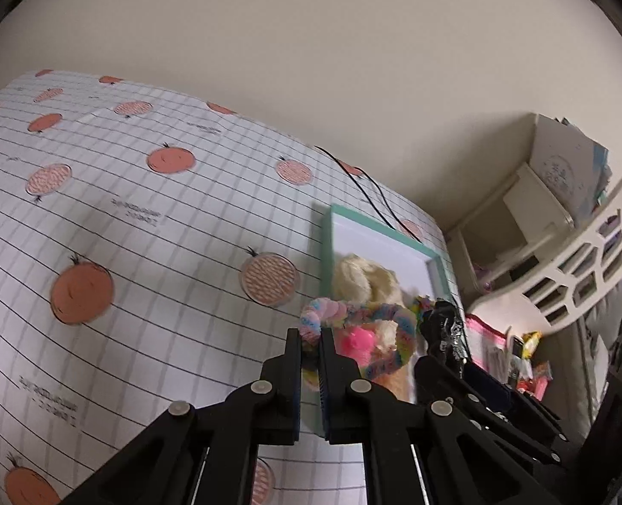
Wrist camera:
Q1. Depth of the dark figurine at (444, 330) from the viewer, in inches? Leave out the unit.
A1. 6.4

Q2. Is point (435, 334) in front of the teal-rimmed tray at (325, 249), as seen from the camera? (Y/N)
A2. Y

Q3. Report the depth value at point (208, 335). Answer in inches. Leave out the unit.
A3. 8.4

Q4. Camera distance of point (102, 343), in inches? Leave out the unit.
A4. 6.2

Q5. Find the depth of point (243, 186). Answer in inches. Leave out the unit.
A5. 13.5

